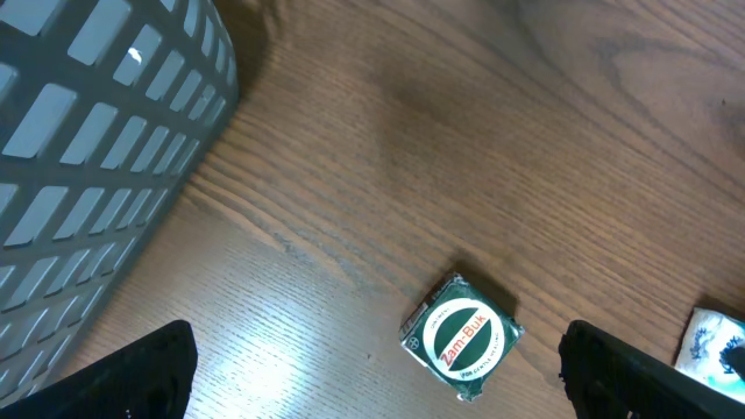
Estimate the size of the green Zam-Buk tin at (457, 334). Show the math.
Actual size ≈ 6.6 cm
Edge pixels: (421, 302), (495, 367)
Size in the image = √((495 - 421)² + (367 - 302)²) = 98 px
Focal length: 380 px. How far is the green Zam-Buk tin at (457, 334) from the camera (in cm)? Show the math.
Distance = focal length · actual size / size in the image = 380 · 6.6 / 98 = 25.6 cm
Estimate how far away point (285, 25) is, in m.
0.289
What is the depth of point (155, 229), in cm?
28.1
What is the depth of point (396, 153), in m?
0.289
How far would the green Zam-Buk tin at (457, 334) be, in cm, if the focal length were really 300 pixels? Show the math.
Distance = focal length · actual size / size in the image = 300 · 6.6 / 98 = 20.2 cm
